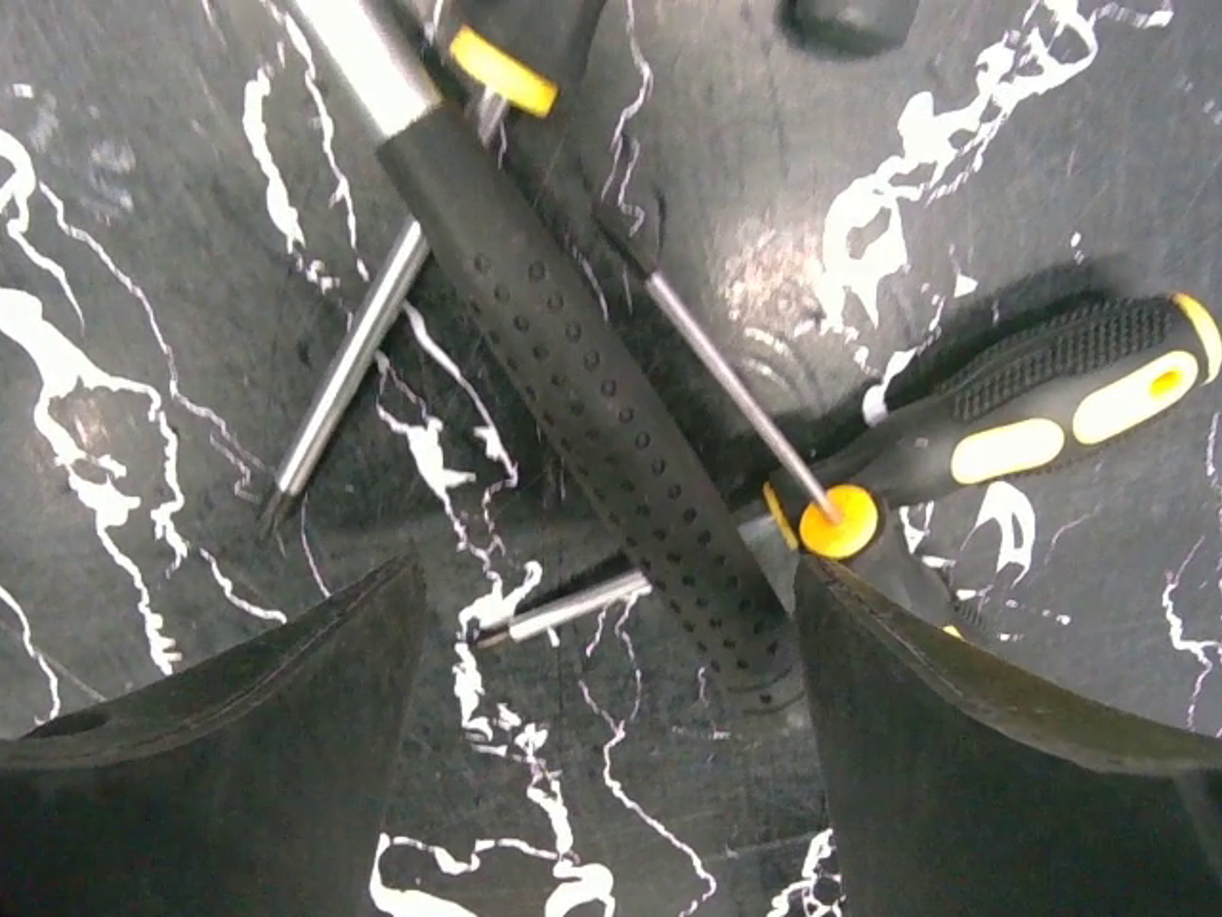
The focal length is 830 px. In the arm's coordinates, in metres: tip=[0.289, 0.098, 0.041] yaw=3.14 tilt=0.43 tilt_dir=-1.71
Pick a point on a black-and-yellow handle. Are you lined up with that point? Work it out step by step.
Black-and-yellow handle: pixel (1102, 363)
Where the gripper would land: (599, 501)
Offset right in the picture ~ 0.087 m
Offset up in the picture ~ 0.035 m
Picture right, in the arm's axes = (cos(yaw), sin(yaw)) = (cos(3.14), sin(3.14)) = (-1.000, 0.002)
Picture up, in the arm's axes = (-sin(yaw), cos(yaw)) = (-0.002, -1.000)
Move = offset right * picture right + offset up * picture up = 0.087 * (-1.000, 0.002) + 0.035 * (-0.002, -1.000) = (-0.087, -0.035) m
Goal = tip + move = (0.289, 0.098) + (-0.087, -0.035) = (0.202, 0.063) m
Distance to move = sqrt((-0.087)**2 + (-0.035)**2) = 0.094 m
Lined up (within 0.02 m)? 0.094 >= 0.02, so no
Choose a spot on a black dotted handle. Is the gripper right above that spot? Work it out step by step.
Black dotted handle: pixel (608, 425)
Where the gripper would land: (599, 501)
Offset right in the picture ~ 0.000 m
Offset up in the picture ~ 0.029 m
Picture right, in the arm's axes = (cos(yaw), sin(yaw)) = (cos(3.14), sin(3.14)) = (-1.000, 0.002)
Picture up, in the arm's axes = (-sin(yaw), cos(yaw)) = (-0.002, -1.000)
Move = offset right * picture right + offset up * picture up = 0.000 * (-1.000, 0.002) + 0.029 * (-0.002, -1.000) = (0.000, -0.029) m
Goal = tip + move = (0.289, 0.098) + (0.000, -0.029) = (0.289, 0.069) m
Distance to move = sqrt(0.000**2 + (-0.029)**2) = 0.029 m
Lined up (within 0.02 m)? 0.029 >= 0.02, so no
